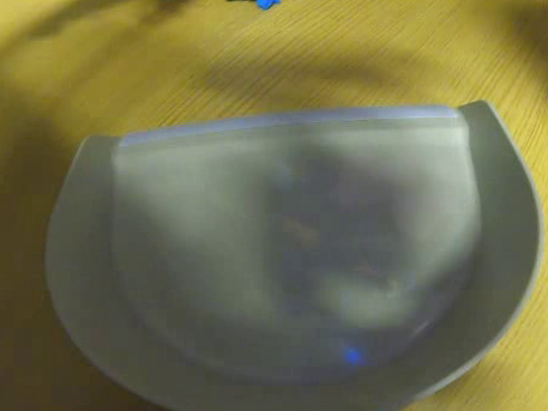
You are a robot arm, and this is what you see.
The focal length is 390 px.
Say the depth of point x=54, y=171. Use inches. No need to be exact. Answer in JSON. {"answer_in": 9}
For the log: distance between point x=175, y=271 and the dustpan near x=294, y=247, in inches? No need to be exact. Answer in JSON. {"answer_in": 2}
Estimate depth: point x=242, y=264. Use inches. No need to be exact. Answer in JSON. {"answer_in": 6}
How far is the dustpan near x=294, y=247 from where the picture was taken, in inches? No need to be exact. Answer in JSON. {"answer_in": 6}
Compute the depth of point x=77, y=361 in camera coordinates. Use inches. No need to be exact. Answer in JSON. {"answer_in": 7}
